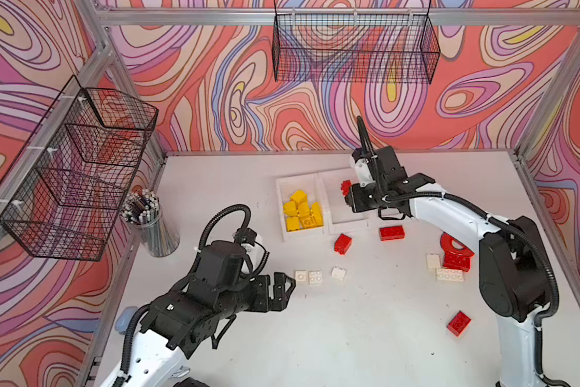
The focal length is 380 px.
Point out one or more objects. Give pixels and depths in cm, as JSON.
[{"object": "clear cup of pens", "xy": [142, 210], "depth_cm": 88.5}]
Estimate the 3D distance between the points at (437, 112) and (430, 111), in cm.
2.9
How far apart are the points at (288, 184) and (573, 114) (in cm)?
81.9
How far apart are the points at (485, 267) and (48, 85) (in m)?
0.899
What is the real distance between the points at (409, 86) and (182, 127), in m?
0.720
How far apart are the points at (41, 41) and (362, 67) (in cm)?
74.3
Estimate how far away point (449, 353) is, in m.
0.844
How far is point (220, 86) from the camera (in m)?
1.104
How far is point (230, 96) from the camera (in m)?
1.132
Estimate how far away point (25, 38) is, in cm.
72.4
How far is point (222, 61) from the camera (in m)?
1.046
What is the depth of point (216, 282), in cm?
55.8
